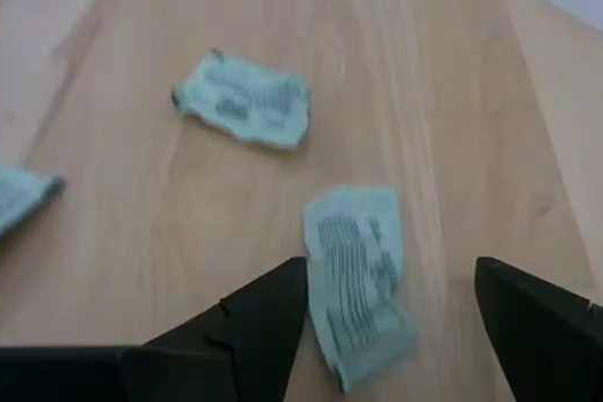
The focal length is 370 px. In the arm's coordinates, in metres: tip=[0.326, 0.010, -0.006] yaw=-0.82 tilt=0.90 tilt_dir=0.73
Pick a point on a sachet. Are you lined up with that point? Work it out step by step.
Sachet: at (357, 284)
Spot straight below the gripper: (387, 277)
Gap right in the image ≈ -0.010 m
Gap up in the image ≈ -0.002 m
Image right, in the arm's axes = (cos(yaw), sin(yaw)) = (cos(-0.82), sin(-0.82)) = (0.682, -0.731)
Image up, in the arm's axes = (-sin(yaw), cos(yaw)) = (0.731, 0.682)
Move = gap right × image right + gap up × image up = -0.010 × (0.682, -0.731) + (-0.002) × (0.731, 0.682) = (-0.008, 0.006) m
Target = tip + move = (0.326, 0.010) + (-0.008, 0.006) = (0.318, 0.016) m
Distance to move = √((-0.008)² + 0.006²) = 0.010 m
Lined up (within 0.02 m)? 0.010 < 0.02, so yes
